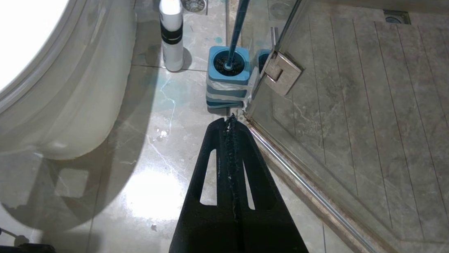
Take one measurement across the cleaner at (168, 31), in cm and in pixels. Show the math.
Actual size ≈ 5.4 cm
Opposite edges: (161, 32), (182, 31)
Size in pixels = √((182 − 161)² + (32 − 31)²) = 21 px
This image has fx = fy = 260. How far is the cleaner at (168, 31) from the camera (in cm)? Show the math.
Distance = focal length × actual size / size in pixels = 260 × 5.4 / 21 = 66.9 cm
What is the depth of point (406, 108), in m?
0.38
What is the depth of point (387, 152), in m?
0.46
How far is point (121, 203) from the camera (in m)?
0.68
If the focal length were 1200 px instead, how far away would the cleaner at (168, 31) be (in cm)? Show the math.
Distance = focal length × actual size / size in pixels = 1200 × 5.4 / 21 = 308.6 cm
